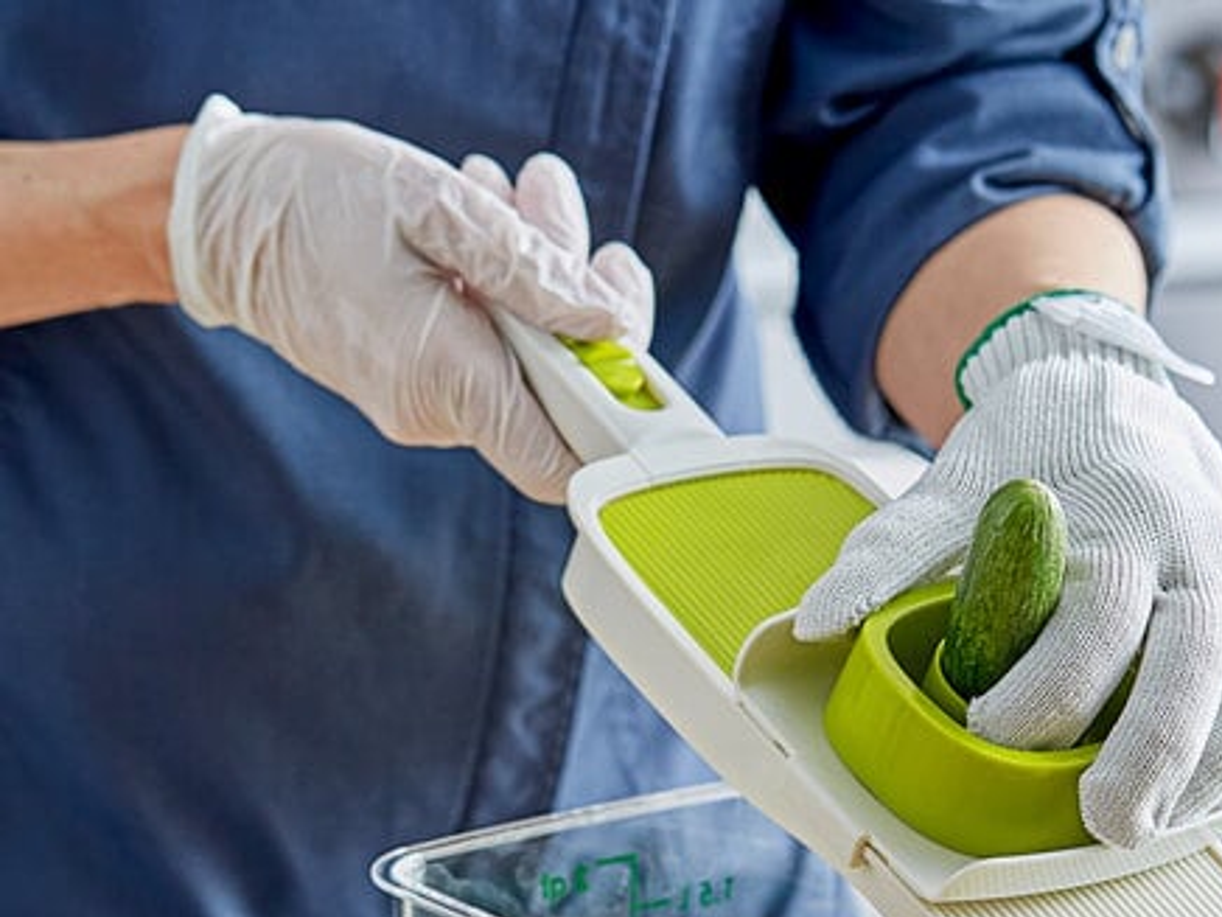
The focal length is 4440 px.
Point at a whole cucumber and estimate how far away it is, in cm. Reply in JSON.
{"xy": [1004, 584], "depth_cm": 103.3}
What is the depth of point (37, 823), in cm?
135.4
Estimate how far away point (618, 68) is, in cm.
134.2
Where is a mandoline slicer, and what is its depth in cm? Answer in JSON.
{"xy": [873, 727], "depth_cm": 104.6}
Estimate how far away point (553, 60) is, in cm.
133.9
